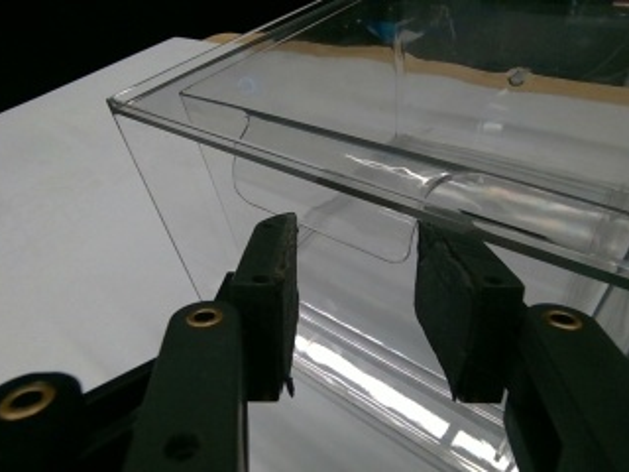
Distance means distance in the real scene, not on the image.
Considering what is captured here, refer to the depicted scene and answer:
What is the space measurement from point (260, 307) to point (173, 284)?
0.580ft

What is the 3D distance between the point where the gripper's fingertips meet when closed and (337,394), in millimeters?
89

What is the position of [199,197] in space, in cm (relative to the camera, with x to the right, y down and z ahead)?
(-3.9, -1.3, 14.7)

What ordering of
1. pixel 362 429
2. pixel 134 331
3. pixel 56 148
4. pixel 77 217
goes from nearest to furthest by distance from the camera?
1. pixel 362 429
2. pixel 134 331
3. pixel 77 217
4. pixel 56 148

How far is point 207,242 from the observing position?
0.17 metres

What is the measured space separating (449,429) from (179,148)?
0.14 metres

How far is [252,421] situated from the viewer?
0.17 m

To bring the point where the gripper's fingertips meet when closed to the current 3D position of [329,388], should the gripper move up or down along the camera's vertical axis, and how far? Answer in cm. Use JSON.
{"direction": "down", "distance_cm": 5.8}

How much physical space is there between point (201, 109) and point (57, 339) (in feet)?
0.48

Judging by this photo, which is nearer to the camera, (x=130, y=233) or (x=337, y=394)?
(x=337, y=394)

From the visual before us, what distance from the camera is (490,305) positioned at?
7.1 cm

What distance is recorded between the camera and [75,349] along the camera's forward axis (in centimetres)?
21.2

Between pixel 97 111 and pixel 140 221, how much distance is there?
210 millimetres

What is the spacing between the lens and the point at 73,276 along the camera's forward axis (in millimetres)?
252

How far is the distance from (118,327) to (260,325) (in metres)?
0.17

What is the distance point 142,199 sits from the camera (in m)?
0.30

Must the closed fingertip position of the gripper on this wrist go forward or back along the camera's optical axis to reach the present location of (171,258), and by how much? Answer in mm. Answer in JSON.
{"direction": "forward", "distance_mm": 141}

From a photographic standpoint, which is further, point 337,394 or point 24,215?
point 24,215

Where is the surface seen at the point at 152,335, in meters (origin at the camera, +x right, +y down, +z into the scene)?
(-0.080, 0.049, 0.213)

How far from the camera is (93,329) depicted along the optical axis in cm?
22.0

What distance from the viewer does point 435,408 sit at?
0.17 m

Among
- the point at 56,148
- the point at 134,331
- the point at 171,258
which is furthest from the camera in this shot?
the point at 56,148

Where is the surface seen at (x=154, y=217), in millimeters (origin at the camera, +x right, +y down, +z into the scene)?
(-106, -12, 286)

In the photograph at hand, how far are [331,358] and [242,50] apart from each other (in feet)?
0.44

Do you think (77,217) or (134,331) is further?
(77,217)

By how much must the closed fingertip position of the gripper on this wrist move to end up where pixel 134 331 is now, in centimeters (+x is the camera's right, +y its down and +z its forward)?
(-10.1, 4.1, 10.4)

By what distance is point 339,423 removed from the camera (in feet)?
0.55
